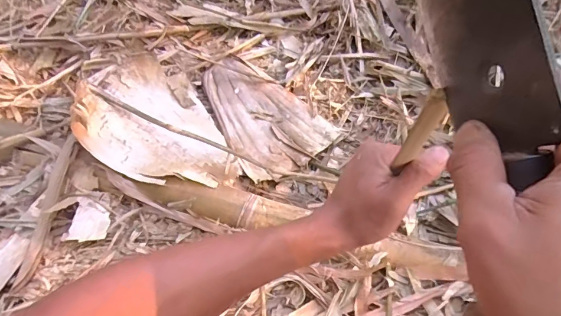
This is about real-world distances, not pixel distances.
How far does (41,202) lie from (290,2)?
32.77 inches

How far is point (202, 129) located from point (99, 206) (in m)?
0.265

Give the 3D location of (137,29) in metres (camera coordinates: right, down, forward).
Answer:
(-0.378, -0.337, 1.031)

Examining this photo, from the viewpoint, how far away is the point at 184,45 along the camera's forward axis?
3.351ft

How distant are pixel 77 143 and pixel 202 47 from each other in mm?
439

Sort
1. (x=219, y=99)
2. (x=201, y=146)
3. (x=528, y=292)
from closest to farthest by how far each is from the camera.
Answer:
(x=528, y=292) < (x=201, y=146) < (x=219, y=99)

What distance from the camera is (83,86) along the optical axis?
798 millimetres

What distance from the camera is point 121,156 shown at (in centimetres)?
75.6

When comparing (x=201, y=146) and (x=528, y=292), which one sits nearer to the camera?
(x=528, y=292)

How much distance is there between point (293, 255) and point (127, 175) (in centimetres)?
50.4

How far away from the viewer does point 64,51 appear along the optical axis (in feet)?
3.116

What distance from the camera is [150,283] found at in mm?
285

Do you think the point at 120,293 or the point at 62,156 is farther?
the point at 62,156

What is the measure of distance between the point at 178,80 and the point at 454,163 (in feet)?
2.701

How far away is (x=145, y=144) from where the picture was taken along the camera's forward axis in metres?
0.800

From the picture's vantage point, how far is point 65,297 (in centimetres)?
27.8

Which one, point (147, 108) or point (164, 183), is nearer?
point (164, 183)

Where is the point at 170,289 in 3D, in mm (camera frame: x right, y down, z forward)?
(-81, 97, 289)

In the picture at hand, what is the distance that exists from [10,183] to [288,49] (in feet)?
2.341

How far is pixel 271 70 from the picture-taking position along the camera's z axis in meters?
1.028

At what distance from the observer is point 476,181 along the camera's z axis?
165 millimetres

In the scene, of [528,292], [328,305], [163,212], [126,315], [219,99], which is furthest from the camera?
[219,99]

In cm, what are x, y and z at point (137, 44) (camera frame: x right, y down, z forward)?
(-37.2, -29.4, 101.6)
